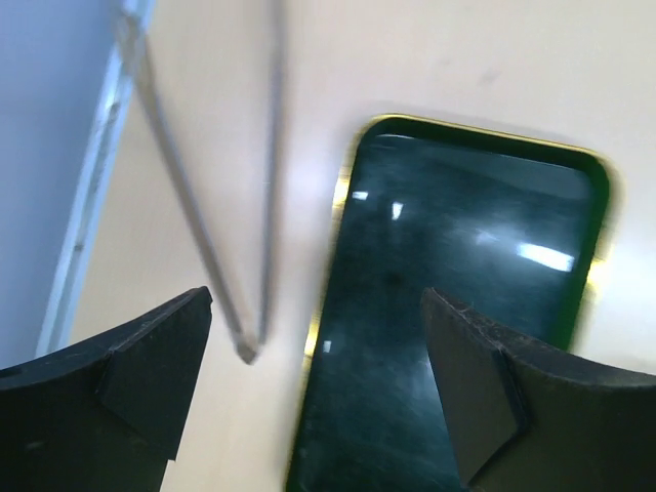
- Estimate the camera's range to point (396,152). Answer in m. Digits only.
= 0.290
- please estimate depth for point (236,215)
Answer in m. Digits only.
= 0.308
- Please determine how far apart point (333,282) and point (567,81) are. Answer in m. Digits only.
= 0.217
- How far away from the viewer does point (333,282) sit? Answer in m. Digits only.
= 0.305
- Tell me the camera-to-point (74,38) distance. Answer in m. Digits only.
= 0.296
